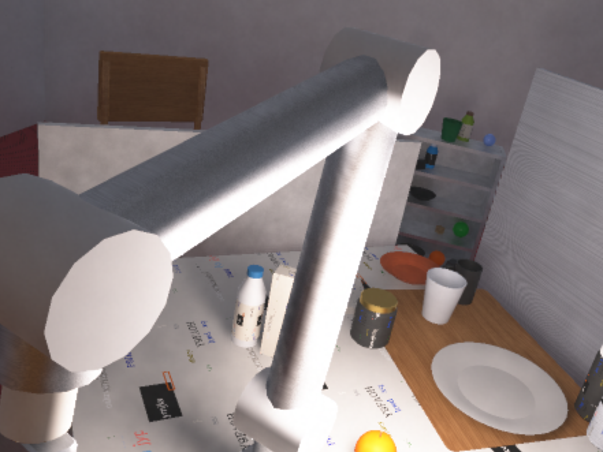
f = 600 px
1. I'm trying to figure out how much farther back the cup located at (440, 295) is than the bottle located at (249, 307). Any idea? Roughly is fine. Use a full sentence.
Depth-wise, the cup located at (440, 295) exceeds the bottle located at (249, 307) by 18 cm.
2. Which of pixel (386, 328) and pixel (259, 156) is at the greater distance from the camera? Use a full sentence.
Ranking pixel (386, 328) and pixel (259, 156) by depth, the farther comes out as pixel (386, 328).
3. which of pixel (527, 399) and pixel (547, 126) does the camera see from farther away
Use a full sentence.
Between pixel (527, 399) and pixel (547, 126), the more distant from the lens is pixel (547, 126).
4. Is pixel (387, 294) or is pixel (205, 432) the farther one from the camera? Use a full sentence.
Of pixel (387, 294) and pixel (205, 432), the more distant from the viewpoint is pixel (387, 294).
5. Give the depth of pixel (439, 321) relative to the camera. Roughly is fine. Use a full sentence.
Relative to the camera, pixel (439, 321) sits at a depth of 135 cm.
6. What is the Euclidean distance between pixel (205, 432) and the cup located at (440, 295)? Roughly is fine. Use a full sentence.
Measured in 3D, the distance from pixel (205, 432) to the cup located at (440, 295) is 60 cm.
